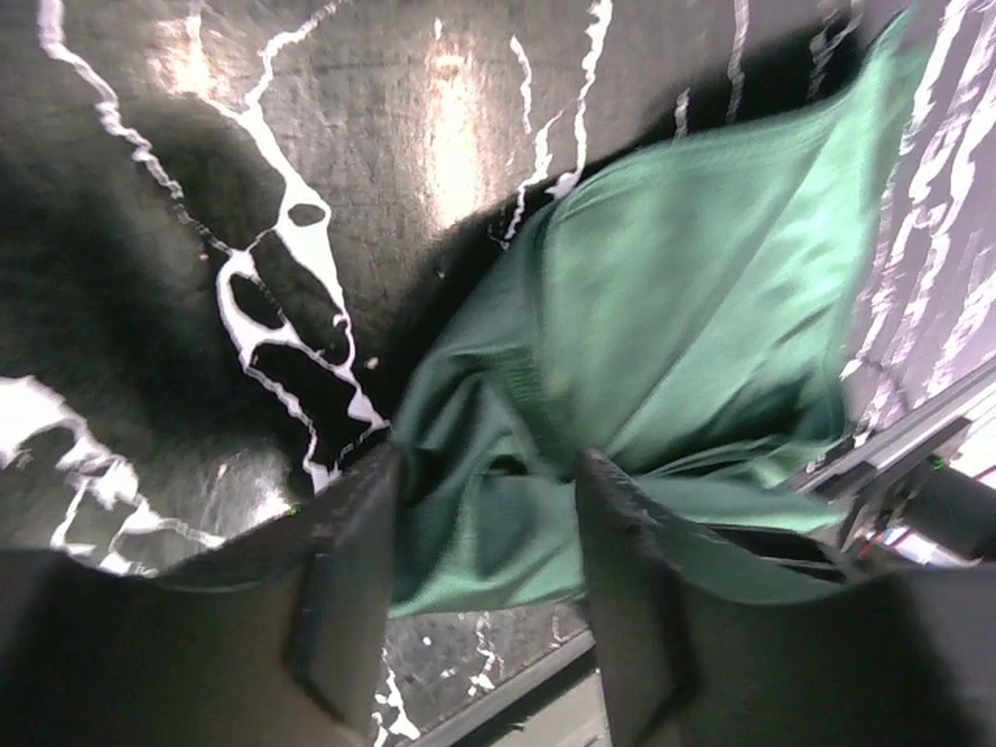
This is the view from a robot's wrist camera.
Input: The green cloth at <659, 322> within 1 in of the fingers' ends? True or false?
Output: False
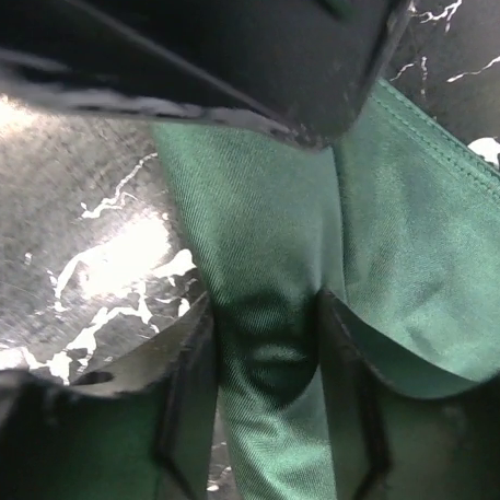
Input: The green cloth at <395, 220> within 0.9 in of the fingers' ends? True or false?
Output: False
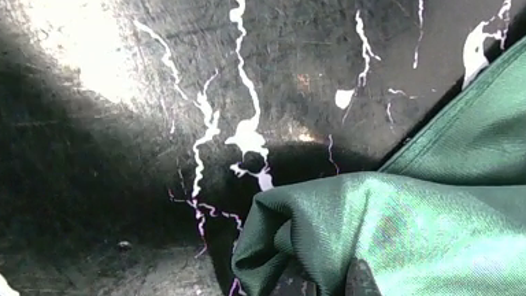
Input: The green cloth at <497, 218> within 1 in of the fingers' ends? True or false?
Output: False
